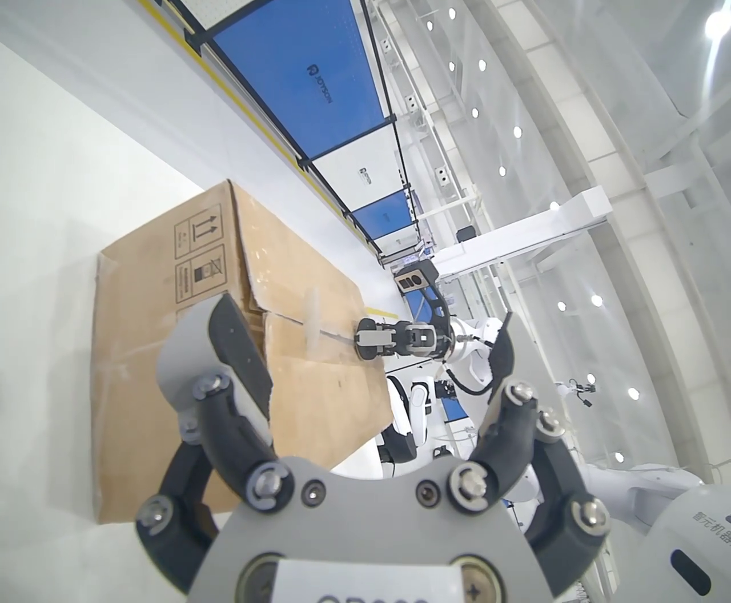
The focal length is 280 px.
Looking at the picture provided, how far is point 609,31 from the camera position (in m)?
3.367

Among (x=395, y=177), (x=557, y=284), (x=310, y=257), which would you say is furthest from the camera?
(x=557, y=284)

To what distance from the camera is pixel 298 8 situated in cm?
165.8

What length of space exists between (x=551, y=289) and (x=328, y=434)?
7350 mm

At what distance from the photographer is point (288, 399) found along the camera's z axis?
196 mm

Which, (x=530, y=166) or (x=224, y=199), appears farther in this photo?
(x=530, y=166)

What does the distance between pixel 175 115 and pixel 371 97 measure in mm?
1781

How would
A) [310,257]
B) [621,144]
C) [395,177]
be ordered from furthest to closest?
1. [621,144]
2. [395,177]
3. [310,257]

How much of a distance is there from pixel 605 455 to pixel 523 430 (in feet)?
24.974

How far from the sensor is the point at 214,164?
5.026ft

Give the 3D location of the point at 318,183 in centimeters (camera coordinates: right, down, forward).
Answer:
(-66.0, -148.9, 337.7)

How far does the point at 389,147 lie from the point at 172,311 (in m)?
3.451

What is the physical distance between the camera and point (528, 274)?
649.5 centimetres

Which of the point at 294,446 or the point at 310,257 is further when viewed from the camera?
the point at 310,257

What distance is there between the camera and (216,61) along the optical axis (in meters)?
1.859

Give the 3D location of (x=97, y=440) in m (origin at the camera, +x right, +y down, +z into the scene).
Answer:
(-0.213, 0.107, 0.196)

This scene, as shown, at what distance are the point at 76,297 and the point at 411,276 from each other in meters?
0.373

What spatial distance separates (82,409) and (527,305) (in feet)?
23.893

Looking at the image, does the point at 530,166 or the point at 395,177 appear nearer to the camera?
the point at 395,177

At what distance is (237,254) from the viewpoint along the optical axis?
7.71 inches

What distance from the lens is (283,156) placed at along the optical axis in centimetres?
258.0

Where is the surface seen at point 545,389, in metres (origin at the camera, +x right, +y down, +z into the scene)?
(0.051, 0.026, 0.078)

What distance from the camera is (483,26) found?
4.961 m
